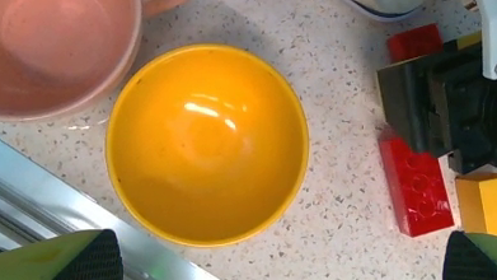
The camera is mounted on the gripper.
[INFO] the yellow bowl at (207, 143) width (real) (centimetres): 11.0
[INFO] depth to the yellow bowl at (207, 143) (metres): 0.316
